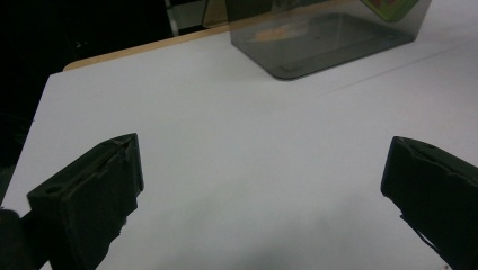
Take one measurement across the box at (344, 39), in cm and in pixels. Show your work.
True size ≈ 25.3 cm
Opposite edges: (231, 39), (414, 39)
Size in pixels = 414 − 231 = 183 px
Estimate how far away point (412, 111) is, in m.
0.225
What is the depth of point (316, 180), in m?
0.178
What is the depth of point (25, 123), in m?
1.225
